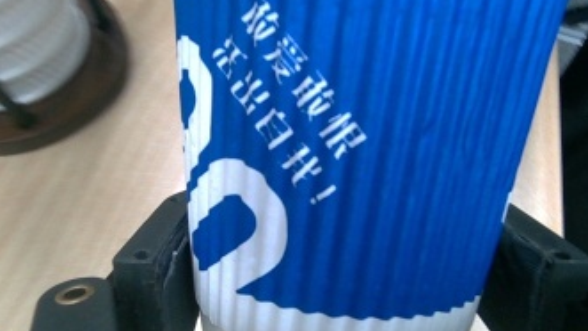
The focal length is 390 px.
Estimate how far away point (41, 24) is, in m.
0.156
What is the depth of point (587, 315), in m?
0.065
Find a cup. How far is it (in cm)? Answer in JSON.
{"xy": [361, 80], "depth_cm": 4.9}
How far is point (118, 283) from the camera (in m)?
0.068
